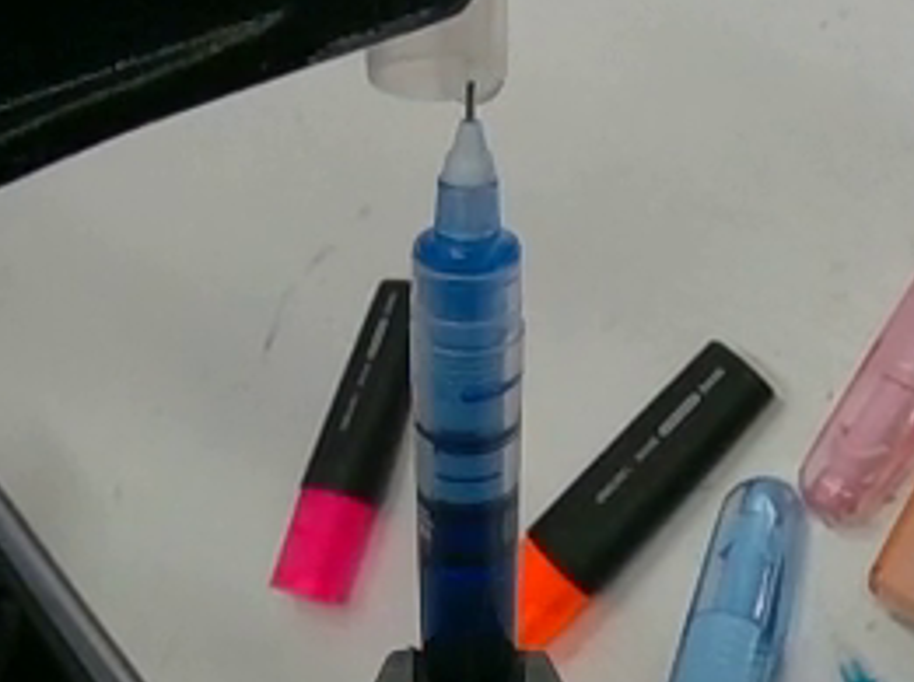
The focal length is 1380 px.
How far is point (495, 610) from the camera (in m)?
0.134
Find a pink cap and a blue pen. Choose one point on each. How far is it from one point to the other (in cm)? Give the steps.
Pink cap: at (327, 540), depth: about 41.6 cm
Blue pen: at (467, 347), depth: about 11.8 cm
Difference in the image plane: about 5.4 cm
Depth difference = 41.6 - 11.8 = 29.8 cm
Distance = sqrt(difference in the image plane^2 + depth difference^2) = sqrt(5.4^2 + 29.8^2) = 30.3 cm
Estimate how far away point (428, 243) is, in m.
0.116
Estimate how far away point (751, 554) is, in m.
0.339
